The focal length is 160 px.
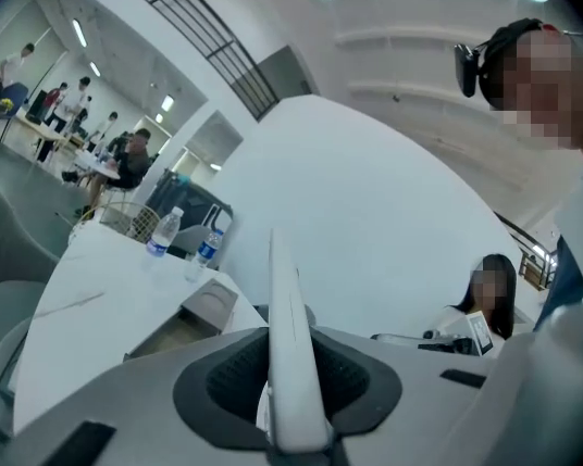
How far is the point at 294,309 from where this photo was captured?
0.334 feet

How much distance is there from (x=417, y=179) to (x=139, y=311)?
1.859 m

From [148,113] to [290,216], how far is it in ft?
16.735

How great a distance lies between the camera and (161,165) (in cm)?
217.2

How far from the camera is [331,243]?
1.329 metres

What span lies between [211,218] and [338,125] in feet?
6.533

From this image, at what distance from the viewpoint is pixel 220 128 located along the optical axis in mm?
3086

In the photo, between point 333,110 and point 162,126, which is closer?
point 333,110

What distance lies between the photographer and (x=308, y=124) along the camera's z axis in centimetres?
229.6

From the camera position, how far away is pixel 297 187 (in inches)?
69.86

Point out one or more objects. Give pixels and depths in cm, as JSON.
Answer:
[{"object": "remote", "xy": [284, 292], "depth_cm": 11.0}]

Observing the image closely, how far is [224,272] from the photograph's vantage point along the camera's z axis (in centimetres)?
167.9

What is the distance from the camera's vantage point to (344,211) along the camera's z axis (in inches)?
55.45

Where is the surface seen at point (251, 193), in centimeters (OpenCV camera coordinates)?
(-50.6, -51.1, 206.7)

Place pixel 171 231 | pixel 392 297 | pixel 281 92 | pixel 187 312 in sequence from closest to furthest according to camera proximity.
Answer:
pixel 187 312
pixel 171 231
pixel 392 297
pixel 281 92

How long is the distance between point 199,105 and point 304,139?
231.2 centimetres

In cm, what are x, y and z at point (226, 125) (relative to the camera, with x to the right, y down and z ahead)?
(-124.0, -217.1, 284.1)
